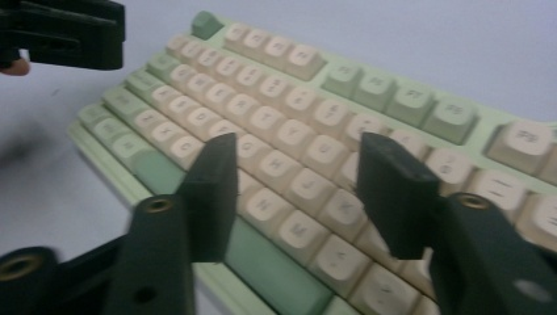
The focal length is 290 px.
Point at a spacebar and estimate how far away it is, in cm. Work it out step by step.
Location: (294, 293)
Edge pixels: (257, 292), (286, 256)
Span in pixels = sqrt((286 - 257)**2 + (292 - 256)**2) = 46 px
Actual span ~ 1.7 cm
Distance = focal length * actual span / span in pixels = 290 * 1.7 / 46 = 10.7 cm
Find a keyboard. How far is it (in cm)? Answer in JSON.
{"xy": [238, 80], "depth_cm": 16.8}
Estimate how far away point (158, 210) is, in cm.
6.9
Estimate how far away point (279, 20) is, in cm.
26.5
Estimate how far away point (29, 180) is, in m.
0.189
